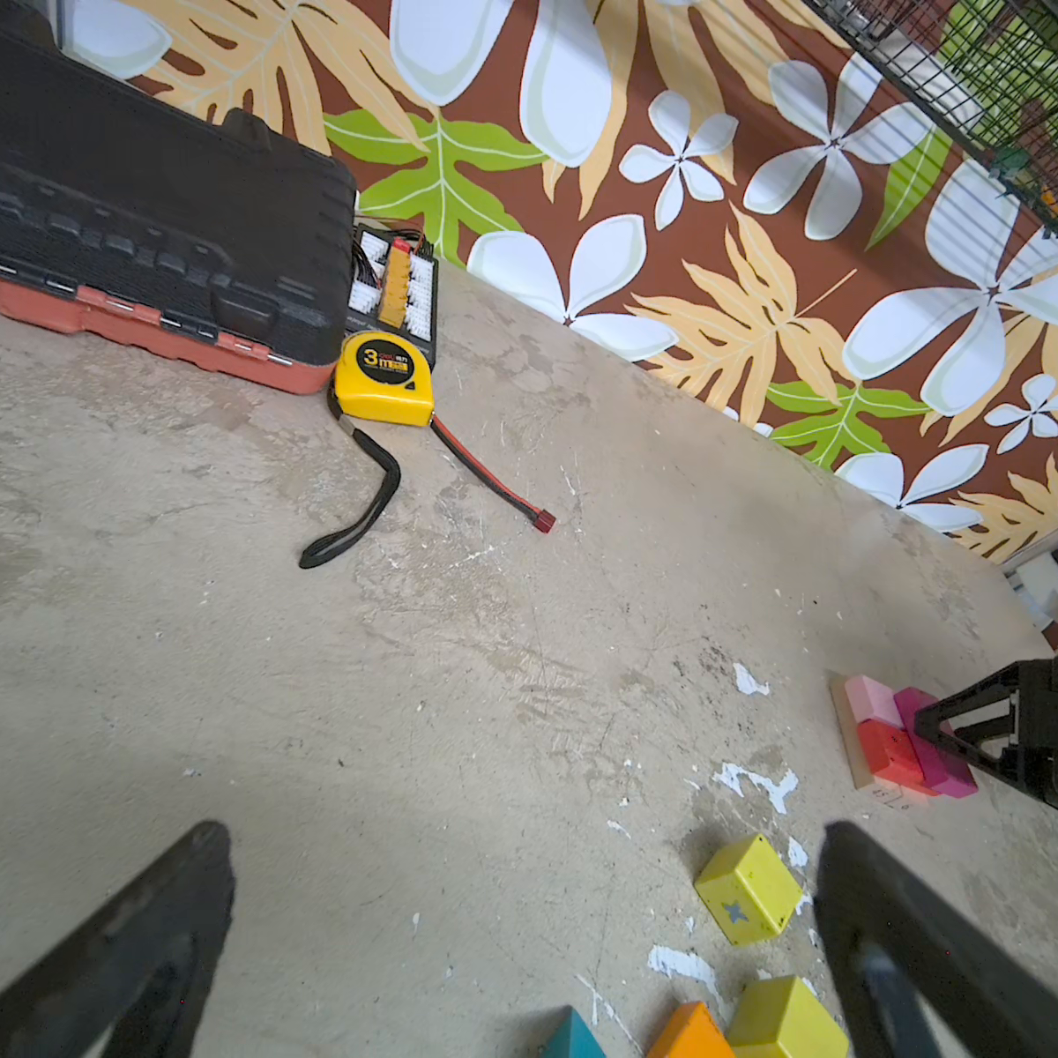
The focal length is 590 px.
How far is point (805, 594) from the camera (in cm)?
49.9
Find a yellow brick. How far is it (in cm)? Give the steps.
Pixel: (748, 887)
Endpoints: (713, 917), (786, 866)
Span in the image = √((786 - 713)² + (917 - 866)²) = 89 px
Physical span ≈ 4.0 cm
Distance = focal length × physical span / span in the image = 590 × 4.0 / 89 = 26.5 cm
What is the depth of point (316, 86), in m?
0.491
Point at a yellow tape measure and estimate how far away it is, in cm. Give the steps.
Pixel: (383, 383)
Endpoints: (336, 371), (430, 382)
Span in the image = √((430 - 336)² + (382 - 371)²) = 95 px
Physical span ≈ 5.5 cm
Distance = focal length × physical span / span in the image = 590 × 5.5 / 95 = 34.2 cm
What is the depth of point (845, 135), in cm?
50.1
